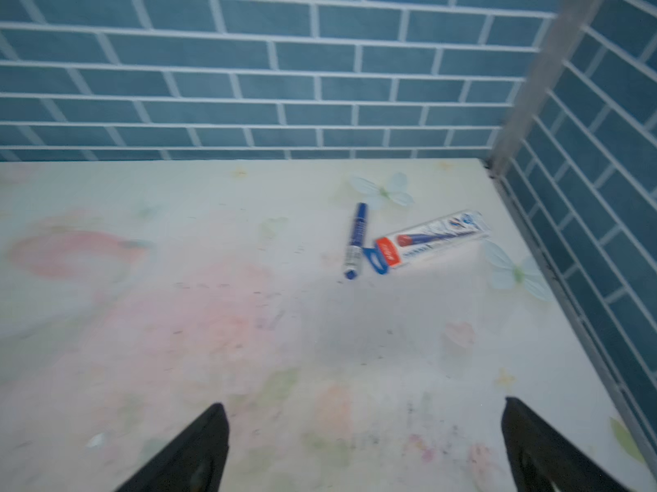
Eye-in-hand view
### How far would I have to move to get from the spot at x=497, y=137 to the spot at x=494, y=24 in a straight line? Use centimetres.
16.8 cm

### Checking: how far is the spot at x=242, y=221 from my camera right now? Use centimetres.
44.4 cm

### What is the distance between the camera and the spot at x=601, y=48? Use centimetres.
33.1 cm

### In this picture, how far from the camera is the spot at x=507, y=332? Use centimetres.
32.5 cm

